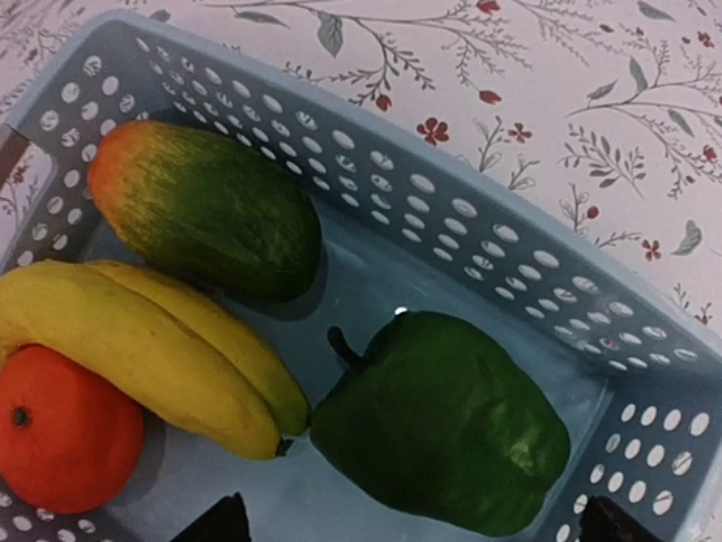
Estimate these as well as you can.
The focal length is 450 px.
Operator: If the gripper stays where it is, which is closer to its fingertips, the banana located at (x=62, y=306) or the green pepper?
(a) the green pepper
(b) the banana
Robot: a
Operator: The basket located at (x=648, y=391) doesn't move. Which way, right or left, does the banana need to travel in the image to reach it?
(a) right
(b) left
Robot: a
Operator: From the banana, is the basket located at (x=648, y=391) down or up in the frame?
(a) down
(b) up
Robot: a
